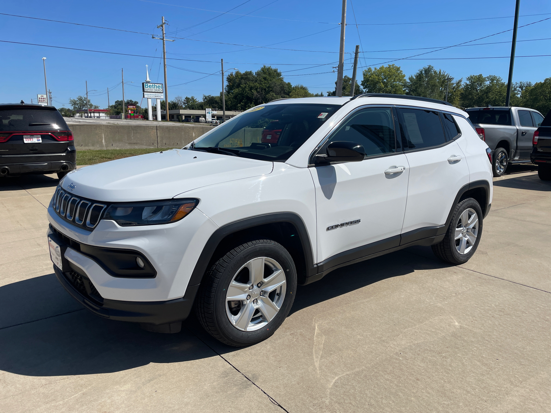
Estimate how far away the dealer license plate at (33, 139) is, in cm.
829.7
